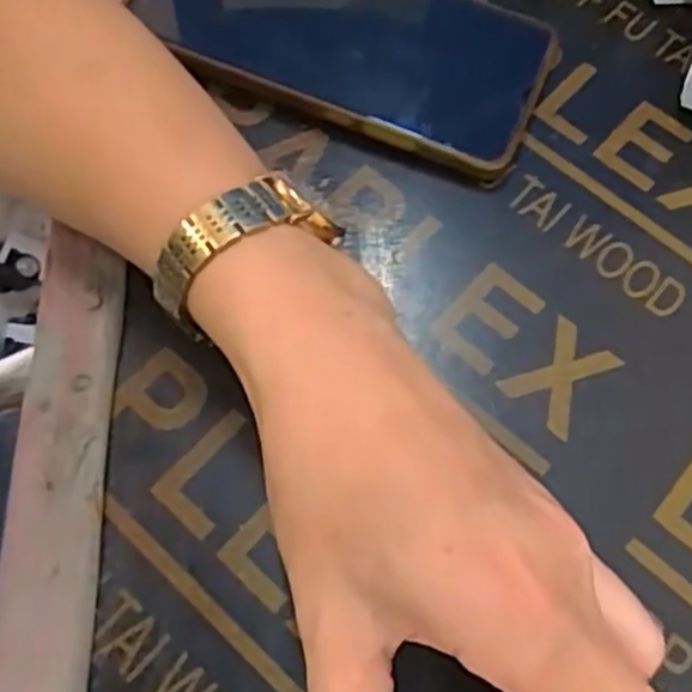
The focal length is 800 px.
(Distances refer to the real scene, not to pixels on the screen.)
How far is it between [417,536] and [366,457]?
0.075 ft

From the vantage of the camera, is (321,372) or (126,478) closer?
(321,372)

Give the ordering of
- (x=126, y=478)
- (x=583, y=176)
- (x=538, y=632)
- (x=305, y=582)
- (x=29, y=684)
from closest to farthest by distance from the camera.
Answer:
1. (x=538, y=632)
2. (x=305, y=582)
3. (x=29, y=684)
4. (x=126, y=478)
5. (x=583, y=176)

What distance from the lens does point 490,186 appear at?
295mm

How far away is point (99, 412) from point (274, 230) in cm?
9.1

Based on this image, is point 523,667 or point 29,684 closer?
point 523,667

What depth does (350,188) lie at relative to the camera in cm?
29.5

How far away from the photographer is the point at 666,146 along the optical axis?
0.298 m

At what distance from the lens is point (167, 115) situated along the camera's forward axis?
236 mm

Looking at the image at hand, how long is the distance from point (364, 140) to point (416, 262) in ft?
0.174

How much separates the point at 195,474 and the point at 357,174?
12.1 centimetres

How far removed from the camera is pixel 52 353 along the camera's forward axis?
277mm

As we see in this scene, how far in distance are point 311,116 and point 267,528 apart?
5.96 inches

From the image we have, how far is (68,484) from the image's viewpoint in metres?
0.259

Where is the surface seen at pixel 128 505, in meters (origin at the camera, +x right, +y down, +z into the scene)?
(-0.066, 0.049, 0.262)

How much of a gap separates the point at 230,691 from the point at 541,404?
0.418ft

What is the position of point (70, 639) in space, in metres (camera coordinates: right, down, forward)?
(-0.076, 0.081, 0.241)

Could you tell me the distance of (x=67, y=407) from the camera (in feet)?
0.882

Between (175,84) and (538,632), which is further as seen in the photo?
(175,84)

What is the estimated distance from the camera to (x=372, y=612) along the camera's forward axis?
19.5 cm

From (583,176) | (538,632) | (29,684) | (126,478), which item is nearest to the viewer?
(538,632)

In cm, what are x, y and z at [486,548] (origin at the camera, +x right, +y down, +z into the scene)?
(3.2, 4.5, 18.0)

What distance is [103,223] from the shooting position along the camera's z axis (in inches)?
10.00
